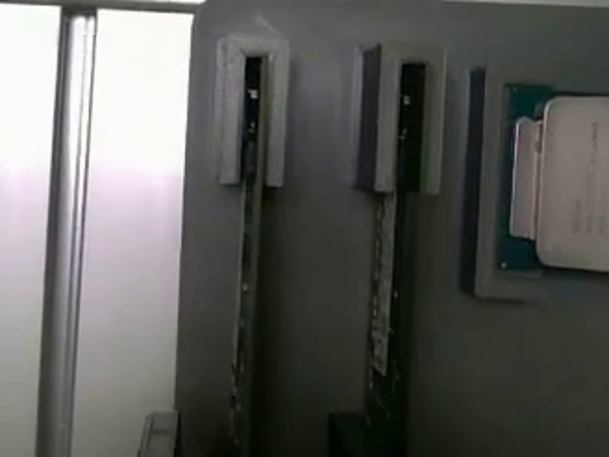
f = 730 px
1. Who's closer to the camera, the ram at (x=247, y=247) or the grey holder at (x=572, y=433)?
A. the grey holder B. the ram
B
